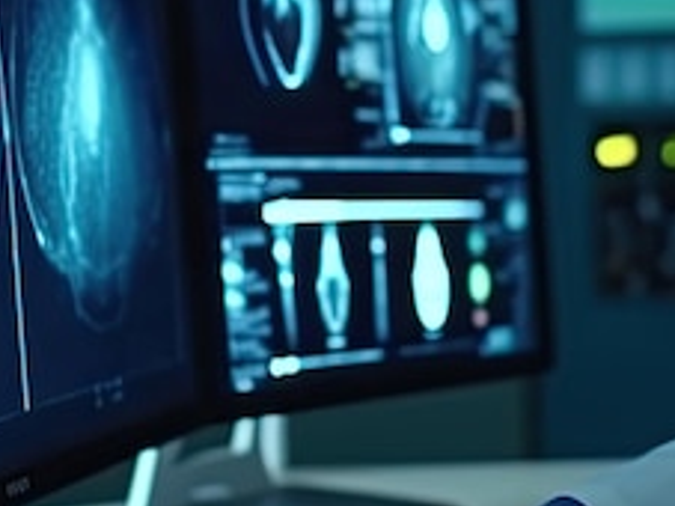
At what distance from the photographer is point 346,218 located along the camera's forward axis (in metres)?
1.50

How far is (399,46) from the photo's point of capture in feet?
5.09

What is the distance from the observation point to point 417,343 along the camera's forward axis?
5.15 ft

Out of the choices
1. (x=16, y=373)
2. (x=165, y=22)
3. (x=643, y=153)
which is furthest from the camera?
(x=643, y=153)

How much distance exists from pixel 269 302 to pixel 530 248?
1.02 feet

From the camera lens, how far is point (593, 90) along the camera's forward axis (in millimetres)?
2315

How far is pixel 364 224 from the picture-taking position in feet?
4.98

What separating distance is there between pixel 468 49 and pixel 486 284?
20cm

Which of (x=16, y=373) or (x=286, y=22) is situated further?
(x=286, y=22)

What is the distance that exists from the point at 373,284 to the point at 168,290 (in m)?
0.21

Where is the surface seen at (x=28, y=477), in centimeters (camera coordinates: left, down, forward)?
(19, 13, 115)

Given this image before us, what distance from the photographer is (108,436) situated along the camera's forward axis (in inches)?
50.1

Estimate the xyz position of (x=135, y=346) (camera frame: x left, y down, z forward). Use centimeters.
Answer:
(14, 7, 132)

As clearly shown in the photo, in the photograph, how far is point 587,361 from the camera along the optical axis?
233cm

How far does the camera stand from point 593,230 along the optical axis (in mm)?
2328

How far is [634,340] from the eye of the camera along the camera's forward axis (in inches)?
91.2

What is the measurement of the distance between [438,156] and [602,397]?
2.69 feet

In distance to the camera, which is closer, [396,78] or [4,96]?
[4,96]

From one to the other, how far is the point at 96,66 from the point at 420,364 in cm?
42

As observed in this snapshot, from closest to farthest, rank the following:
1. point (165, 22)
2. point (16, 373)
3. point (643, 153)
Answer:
1. point (16, 373)
2. point (165, 22)
3. point (643, 153)

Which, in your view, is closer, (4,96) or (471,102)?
(4,96)

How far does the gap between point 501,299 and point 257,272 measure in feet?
0.94

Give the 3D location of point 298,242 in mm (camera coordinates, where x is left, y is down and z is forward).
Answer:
(30, -8, 1475)
